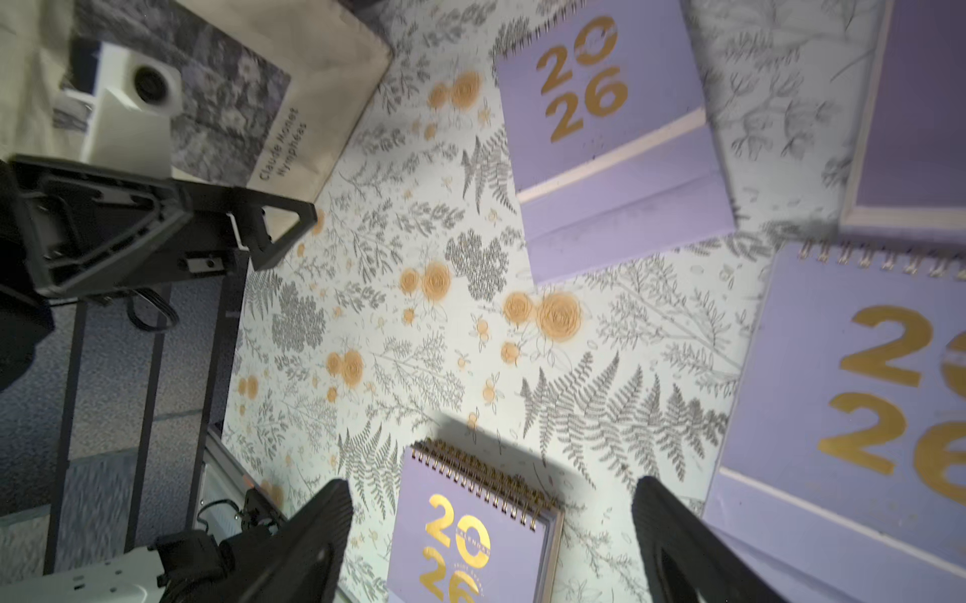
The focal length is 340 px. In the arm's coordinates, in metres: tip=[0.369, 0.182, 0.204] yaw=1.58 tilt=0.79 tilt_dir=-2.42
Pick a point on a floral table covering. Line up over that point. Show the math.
Floral table covering: pixel (400, 333)
Going straight down, the gripper lands at: (629, 401)
Error right in the picture: about -0.250 m
Error up in the picture: about 0.048 m
Picture right, in the arm's axes = (cos(yaw), sin(yaw)) = (cos(1.58), sin(1.58)) = (-0.009, 1.000)
Picture up, in the arm's axes = (-sin(yaw), cos(yaw)) = (-1.000, -0.009)
Move = error right * picture right + error up * picture up = -0.250 * (-0.009, 1.000) + 0.048 * (-1.000, -0.009) = (-0.046, -0.250) m
New position = tip + move = (0.369, 0.182) + (-0.046, -0.250) = (0.323, -0.068) m
Distance to move = sqrt((-0.046)^2 + (-0.250)^2) = 0.254 m
Lined up before moving (within 0.02 m)? 0.254 >= 0.02, so no
